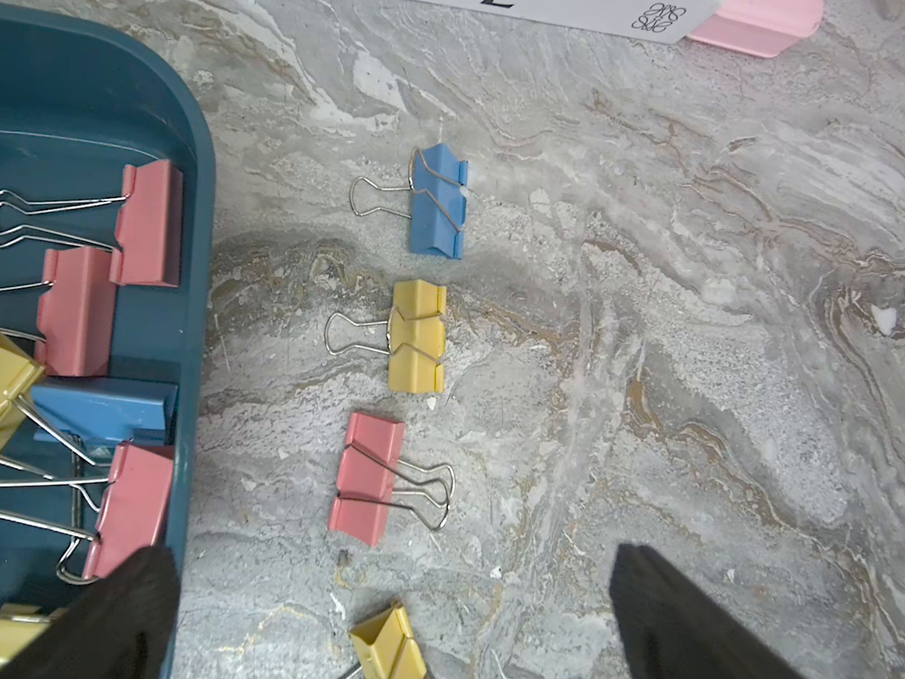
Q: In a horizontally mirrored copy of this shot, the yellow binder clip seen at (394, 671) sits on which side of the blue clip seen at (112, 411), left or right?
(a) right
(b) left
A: b
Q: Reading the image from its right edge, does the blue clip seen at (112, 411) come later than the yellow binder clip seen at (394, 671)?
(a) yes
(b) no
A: a
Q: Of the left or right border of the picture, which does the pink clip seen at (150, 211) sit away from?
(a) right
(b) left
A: a
